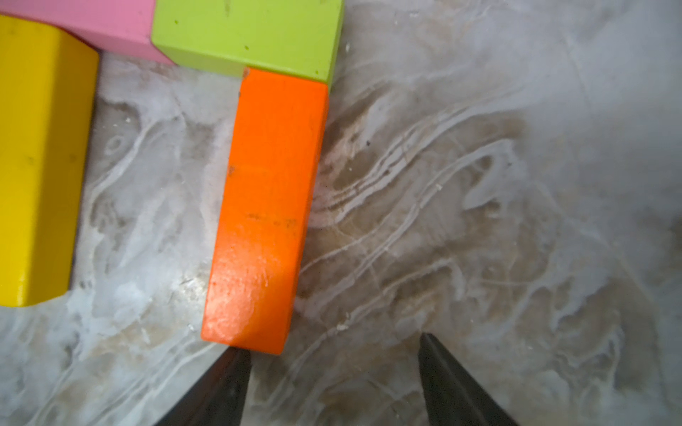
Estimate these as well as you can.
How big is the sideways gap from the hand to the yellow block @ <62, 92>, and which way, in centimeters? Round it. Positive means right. -9
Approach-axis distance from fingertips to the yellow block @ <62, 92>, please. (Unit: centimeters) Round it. 3
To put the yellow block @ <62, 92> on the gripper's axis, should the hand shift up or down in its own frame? up
